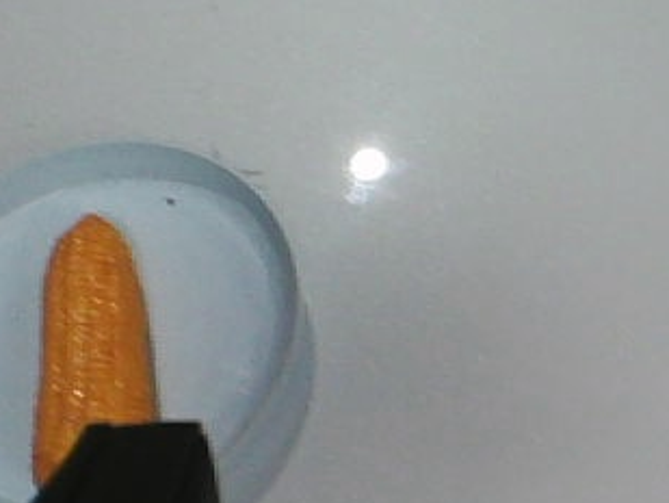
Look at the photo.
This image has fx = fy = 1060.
[INFO] the point at (486, 168) depth (from camera) (mm): 514
[INFO] the corn at pixel (94, 343) depth (mm): 458
[INFO] the point at (165, 293) camera range (mm): 505
[INFO] camera depth of the point at (440, 319) (mm): 485
